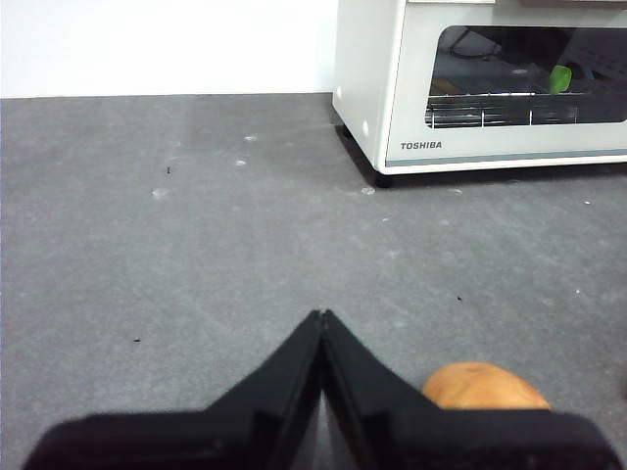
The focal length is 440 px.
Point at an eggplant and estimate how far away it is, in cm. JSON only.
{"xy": [559, 78], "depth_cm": 41.8}
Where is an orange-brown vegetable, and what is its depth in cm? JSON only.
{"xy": [485, 387], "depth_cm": 18.6}
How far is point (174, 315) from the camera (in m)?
0.299
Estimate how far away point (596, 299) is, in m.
0.329
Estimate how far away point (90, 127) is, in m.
0.572
